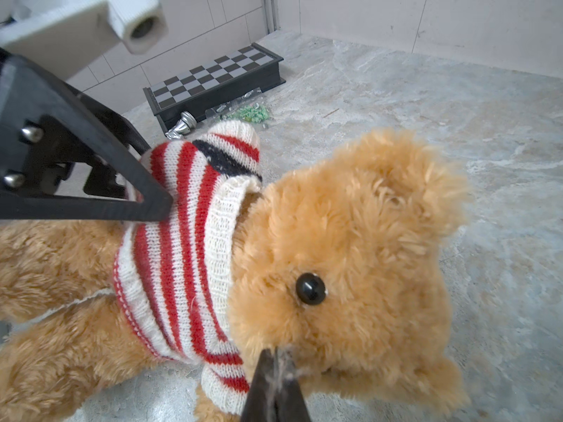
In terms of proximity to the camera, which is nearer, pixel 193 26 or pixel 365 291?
pixel 365 291

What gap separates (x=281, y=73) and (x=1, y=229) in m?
0.493

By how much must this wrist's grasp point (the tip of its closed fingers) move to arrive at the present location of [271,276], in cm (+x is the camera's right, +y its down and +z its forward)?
(0.2, -3.0, 0.9)

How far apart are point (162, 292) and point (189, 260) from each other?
0.080 ft

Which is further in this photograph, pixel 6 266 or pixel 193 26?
pixel 193 26

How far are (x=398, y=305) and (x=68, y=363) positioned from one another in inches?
6.99

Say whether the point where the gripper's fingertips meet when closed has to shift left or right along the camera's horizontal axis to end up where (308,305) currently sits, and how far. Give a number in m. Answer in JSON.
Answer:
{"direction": "right", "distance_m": 0.017}

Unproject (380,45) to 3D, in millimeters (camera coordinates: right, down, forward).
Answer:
(210, -331, 546)

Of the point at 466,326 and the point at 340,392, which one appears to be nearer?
the point at 340,392

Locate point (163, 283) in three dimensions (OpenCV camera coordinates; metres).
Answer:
(-0.065, 0.037, 0.124)

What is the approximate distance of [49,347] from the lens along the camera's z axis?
0.399 ft

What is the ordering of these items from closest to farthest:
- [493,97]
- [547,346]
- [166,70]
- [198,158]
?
[198,158] < [547,346] < [493,97] < [166,70]

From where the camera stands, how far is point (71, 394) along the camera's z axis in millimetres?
124

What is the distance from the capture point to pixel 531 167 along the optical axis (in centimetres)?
27.3

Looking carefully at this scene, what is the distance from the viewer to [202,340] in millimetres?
123

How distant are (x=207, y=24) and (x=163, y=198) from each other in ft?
2.166

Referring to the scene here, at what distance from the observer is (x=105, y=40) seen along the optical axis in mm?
149

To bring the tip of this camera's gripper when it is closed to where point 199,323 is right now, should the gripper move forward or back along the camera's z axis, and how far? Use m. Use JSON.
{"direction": "forward", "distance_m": 0.031}

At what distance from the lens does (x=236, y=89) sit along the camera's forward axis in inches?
17.28

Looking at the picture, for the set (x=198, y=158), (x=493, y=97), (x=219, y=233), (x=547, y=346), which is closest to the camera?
(x=219, y=233)

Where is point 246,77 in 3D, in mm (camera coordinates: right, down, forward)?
(-64, -223, 438)

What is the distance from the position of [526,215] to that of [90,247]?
363 millimetres

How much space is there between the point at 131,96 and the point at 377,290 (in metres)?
0.674

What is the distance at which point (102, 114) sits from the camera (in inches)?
6.47

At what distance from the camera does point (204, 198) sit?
0.405 feet

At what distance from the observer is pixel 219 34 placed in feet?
2.098

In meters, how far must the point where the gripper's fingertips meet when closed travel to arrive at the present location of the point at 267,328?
0.013
